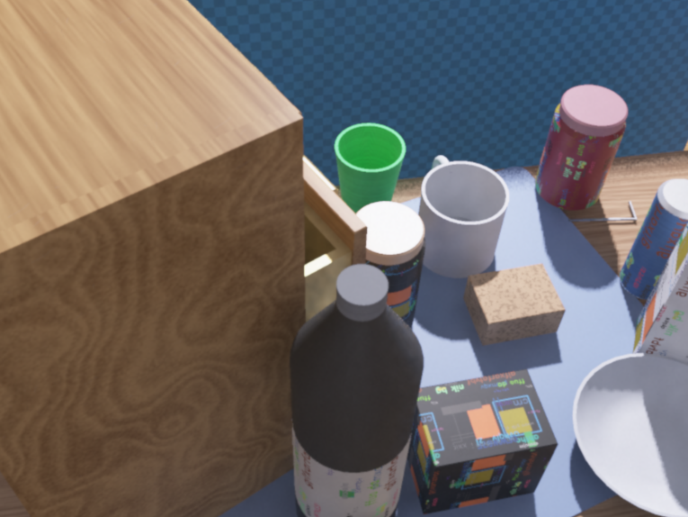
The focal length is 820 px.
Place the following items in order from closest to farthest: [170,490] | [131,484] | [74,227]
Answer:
1. [74,227]
2. [131,484]
3. [170,490]

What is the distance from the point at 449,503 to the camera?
702 mm

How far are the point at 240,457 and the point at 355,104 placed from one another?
0.807m

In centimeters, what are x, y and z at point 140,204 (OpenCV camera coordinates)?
(-9.9, -2.6, 40.2)

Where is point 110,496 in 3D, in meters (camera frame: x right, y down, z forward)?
(-0.162, 0.165, 0.570)

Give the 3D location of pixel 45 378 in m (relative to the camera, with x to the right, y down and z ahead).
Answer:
(-0.162, 0.065, 0.444)

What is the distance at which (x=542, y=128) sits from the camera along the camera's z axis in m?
1.457

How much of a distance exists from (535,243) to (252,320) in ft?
1.549

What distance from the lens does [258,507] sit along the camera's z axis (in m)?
0.710

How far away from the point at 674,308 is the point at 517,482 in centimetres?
21.1

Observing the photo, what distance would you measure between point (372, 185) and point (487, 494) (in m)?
0.332

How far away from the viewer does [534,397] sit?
0.680 m

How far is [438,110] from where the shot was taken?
138.2 cm

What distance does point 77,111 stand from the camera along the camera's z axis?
43.1 cm

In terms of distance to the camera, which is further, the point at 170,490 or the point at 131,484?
the point at 170,490

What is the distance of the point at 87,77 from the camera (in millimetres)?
449

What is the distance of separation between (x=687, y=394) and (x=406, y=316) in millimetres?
275

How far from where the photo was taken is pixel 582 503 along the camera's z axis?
0.720 meters

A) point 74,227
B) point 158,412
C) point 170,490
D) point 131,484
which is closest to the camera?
point 74,227

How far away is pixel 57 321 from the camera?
42.0cm

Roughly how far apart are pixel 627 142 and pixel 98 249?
130.9 cm
